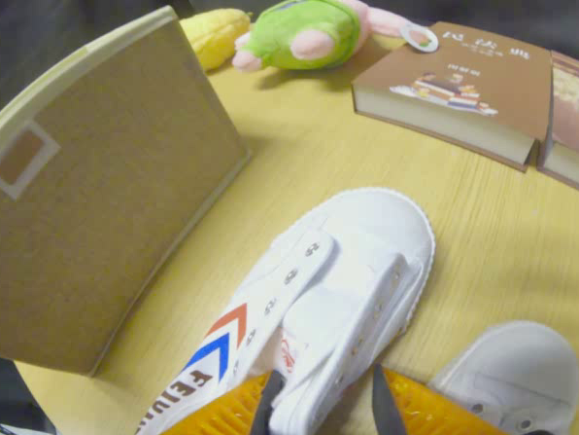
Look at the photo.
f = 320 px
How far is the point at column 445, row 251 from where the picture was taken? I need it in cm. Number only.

19.0

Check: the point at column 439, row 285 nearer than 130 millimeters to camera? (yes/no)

No.

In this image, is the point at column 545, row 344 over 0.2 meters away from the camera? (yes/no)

No.

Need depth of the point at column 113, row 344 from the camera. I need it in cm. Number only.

22.2

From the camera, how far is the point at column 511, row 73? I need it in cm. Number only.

23.6

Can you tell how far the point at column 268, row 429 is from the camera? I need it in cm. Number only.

9.4

